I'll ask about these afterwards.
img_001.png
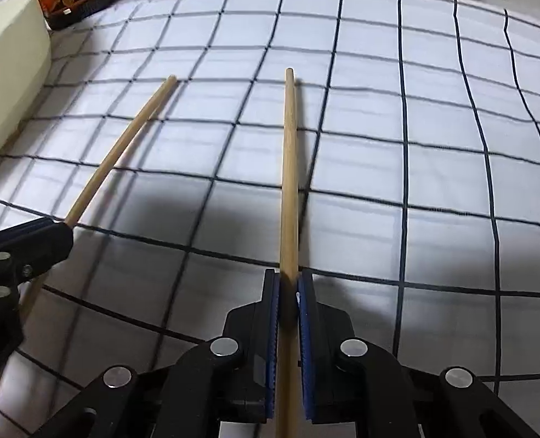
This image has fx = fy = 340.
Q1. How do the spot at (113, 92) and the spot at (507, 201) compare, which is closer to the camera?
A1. the spot at (507, 201)

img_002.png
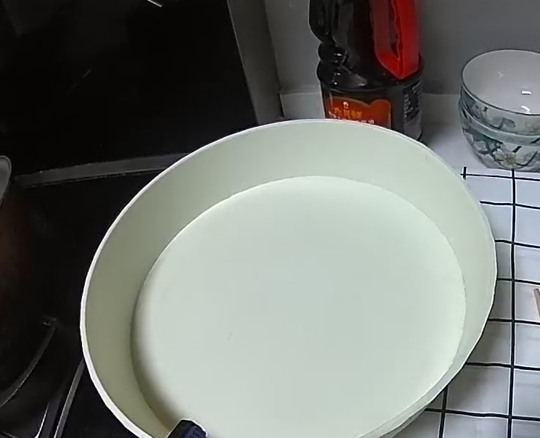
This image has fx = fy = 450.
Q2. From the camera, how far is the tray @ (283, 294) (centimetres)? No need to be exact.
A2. 33 centimeters

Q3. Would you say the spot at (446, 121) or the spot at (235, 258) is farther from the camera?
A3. the spot at (446, 121)

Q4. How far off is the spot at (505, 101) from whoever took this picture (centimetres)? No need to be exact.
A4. 35 centimeters

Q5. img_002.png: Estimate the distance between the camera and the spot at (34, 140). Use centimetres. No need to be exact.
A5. 58 centimeters

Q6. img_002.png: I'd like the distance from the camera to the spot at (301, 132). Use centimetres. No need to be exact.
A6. 39 centimeters

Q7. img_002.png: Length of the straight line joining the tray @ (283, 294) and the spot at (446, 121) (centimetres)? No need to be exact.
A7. 28 centimeters

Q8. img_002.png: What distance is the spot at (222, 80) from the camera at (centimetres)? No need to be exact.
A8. 44 centimeters

